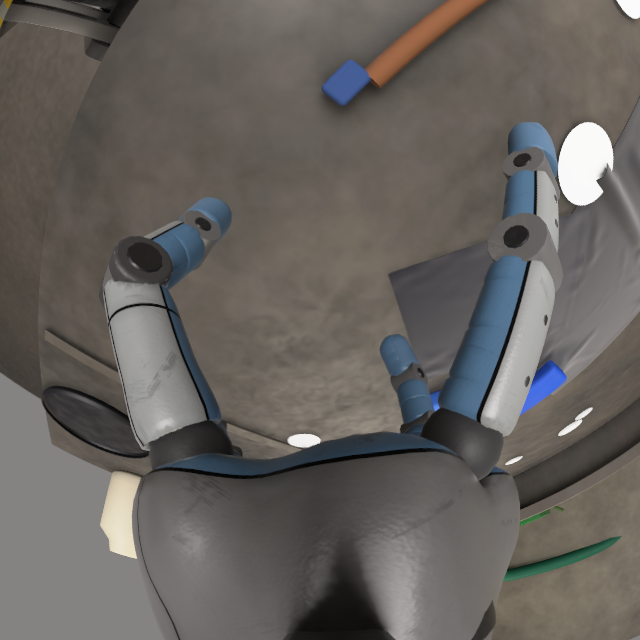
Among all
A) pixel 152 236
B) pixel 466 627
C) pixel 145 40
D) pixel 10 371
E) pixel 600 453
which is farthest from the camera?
pixel 10 371

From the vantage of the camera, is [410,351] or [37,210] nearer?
[410,351]

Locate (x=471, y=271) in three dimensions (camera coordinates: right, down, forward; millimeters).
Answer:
(173, -56, 311)

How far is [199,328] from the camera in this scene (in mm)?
357

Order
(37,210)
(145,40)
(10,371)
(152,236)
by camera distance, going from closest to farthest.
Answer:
(152,236) → (145,40) → (37,210) → (10,371)

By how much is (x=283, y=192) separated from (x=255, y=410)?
36.8cm

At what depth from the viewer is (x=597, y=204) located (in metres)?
0.24

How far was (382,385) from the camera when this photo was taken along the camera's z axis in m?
0.45

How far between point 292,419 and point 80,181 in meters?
0.48

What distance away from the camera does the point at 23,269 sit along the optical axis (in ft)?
3.60

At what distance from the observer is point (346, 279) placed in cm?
31.7

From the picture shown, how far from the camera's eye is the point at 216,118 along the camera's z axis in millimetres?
200

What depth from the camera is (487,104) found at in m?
0.19

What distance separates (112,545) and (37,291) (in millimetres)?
1460

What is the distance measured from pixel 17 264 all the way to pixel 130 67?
1.81 metres

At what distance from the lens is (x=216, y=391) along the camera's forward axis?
45.1 cm

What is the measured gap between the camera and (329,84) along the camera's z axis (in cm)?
17.4

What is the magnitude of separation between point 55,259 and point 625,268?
829 millimetres

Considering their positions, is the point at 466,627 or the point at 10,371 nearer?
the point at 466,627

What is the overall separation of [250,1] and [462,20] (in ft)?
0.56

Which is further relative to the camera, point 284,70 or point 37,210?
point 37,210

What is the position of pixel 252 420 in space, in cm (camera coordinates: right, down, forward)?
(-12.2, 18.2, 51.4)

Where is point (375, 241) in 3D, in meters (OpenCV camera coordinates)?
(0.055, -0.078, 0.287)
